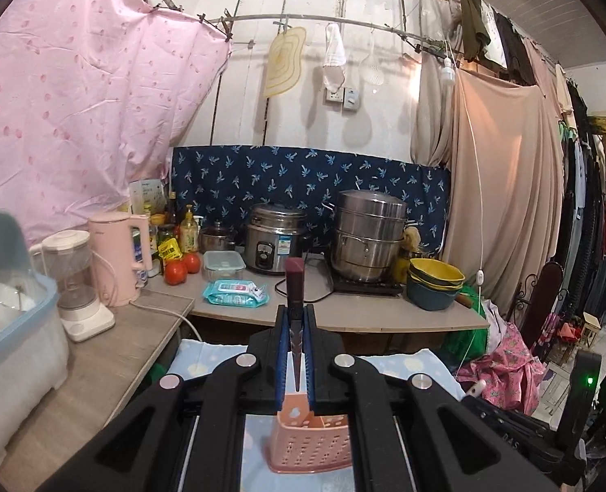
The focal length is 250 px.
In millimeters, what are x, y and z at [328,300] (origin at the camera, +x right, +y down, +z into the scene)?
(88, 187, 845)

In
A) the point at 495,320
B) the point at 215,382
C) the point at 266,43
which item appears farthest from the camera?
the point at 266,43

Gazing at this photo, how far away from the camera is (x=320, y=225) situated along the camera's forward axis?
123.7 centimetres

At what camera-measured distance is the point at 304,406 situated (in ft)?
0.995

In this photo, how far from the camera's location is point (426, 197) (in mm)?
1139

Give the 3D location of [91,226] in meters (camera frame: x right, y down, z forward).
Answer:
(-0.542, -0.052, 0.474)

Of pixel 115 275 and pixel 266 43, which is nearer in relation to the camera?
pixel 115 275

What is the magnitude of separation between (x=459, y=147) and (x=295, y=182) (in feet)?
2.805

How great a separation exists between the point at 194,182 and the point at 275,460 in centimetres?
121.8

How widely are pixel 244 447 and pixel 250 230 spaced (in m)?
0.772

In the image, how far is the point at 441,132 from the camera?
1068 millimetres

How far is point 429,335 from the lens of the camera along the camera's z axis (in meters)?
0.865

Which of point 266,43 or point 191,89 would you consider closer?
point 191,89

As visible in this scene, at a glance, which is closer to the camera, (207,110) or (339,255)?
(339,255)

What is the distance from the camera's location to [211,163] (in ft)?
3.709

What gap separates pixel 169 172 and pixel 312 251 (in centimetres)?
86.7

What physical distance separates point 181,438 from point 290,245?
0.919 metres

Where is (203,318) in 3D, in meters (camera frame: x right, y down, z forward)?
(-0.301, 0.218, 0.693)

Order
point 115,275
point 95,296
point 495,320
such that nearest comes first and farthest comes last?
1. point 95,296
2. point 115,275
3. point 495,320

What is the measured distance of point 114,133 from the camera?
0.633 m

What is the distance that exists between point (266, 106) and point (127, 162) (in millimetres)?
750

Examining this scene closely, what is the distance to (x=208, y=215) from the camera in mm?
1230

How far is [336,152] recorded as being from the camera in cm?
112.6
